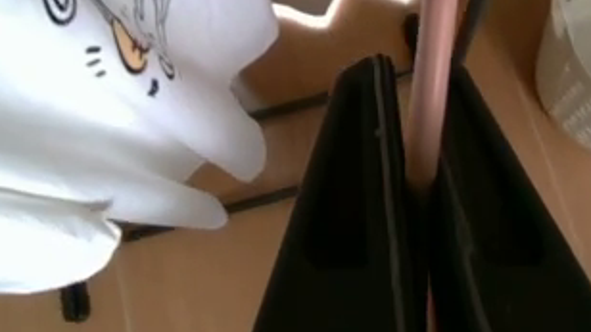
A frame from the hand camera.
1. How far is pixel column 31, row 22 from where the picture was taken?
Estimated at 38.7 centimetres.
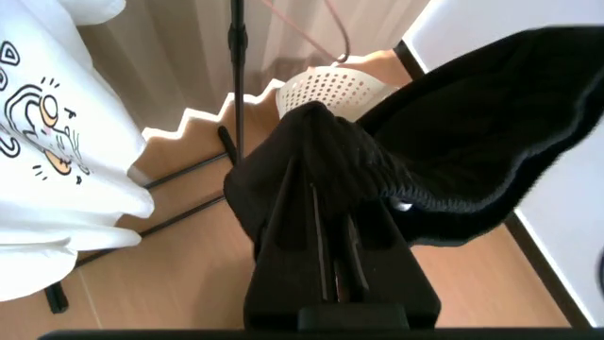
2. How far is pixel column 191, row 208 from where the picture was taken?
Estimated at 122.5 centimetres.
